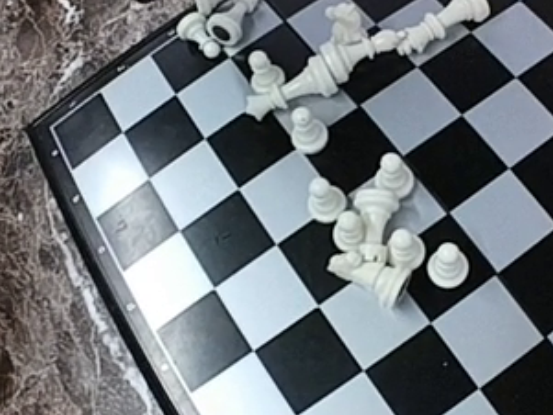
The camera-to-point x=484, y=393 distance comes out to 0.22 m.
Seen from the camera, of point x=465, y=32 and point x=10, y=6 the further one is point x=10, y=6.
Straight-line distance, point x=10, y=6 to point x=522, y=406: 0.38 m.
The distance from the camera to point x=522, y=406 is 0.21 m.
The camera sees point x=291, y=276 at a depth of 0.25 m.
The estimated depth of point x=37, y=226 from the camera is 0.31 m.
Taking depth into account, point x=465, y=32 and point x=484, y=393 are 0.16 m apart.
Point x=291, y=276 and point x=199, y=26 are 0.13 m apart.
